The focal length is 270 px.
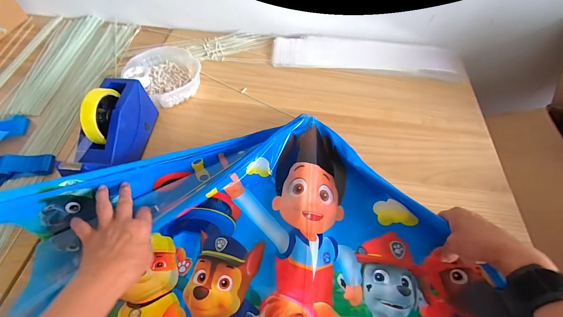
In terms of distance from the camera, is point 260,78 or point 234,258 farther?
point 260,78

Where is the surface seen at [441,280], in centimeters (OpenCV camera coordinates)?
(23.2, 17.6, 38.4)

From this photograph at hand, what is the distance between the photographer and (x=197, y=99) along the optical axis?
59.5 centimetres

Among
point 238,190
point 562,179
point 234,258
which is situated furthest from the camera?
point 562,179

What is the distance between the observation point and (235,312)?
0.364 metres

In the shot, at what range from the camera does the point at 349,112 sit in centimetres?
59.1

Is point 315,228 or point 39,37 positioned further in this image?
point 39,37

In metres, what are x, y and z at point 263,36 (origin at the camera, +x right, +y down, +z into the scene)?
(-0.047, -0.322, 0.705)

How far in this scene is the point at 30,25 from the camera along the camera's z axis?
72.0cm

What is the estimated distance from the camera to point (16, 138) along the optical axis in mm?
516

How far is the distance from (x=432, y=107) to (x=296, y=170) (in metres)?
0.362

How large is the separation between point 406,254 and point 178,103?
0.521 meters

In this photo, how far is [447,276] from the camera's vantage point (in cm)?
38.6

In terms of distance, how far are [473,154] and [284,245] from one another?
1.340 ft

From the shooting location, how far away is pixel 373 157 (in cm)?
53.3

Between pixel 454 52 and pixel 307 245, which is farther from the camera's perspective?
pixel 454 52

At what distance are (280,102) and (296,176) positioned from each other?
0.206 m

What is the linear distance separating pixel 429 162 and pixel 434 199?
0.076 meters

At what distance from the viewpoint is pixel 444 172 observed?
1.652ft

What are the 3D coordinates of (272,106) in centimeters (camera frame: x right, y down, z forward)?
(-1.9, -11.5, 58.9)

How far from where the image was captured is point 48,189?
14.01 inches

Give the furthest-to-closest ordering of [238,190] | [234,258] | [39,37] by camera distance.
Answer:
1. [39,37]
2. [238,190]
3. [234,258]

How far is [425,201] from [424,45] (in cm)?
45.8
